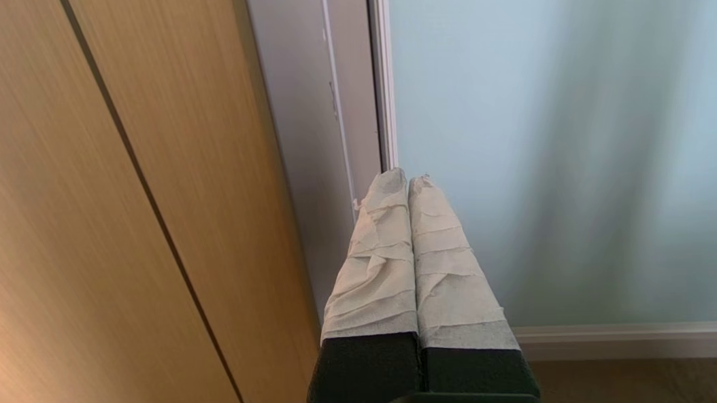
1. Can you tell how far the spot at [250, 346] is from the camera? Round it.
Around 62 centimetres
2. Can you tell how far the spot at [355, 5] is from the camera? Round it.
Around 51 centimetres
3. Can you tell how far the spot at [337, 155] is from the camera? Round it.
Around 60 centimetres
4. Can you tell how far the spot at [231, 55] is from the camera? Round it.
Around 41 centimetres
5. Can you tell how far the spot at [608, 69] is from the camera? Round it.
Around 56 centimetres
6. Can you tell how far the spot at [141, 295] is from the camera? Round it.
Around 55 centimetres
